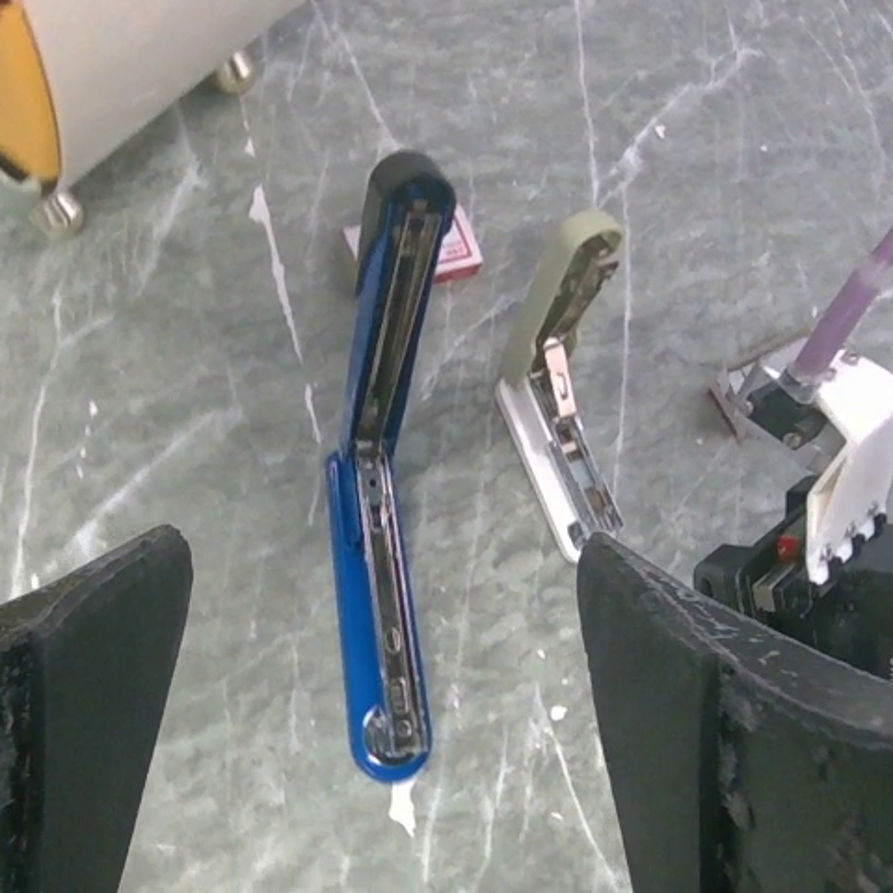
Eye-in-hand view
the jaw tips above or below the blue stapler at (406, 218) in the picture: below
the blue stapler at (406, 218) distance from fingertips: 16.2 cm
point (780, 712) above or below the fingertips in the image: below
